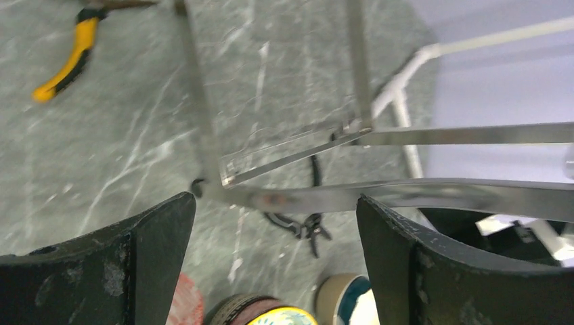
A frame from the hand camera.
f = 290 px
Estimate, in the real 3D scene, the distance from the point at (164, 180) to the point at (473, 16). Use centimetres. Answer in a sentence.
A straight line from the point at (164, 180) to the point at (473, 16) would be 81.8 centimeters long.

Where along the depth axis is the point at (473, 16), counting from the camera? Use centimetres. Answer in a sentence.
From where the picture was taken, the point at (473, 16) is about 71.9 centimeters away.

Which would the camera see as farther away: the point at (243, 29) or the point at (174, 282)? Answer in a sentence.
Between the point at (243, 29) and the point at (174, 282), the object deeper in the scene is the point at (243, 29).

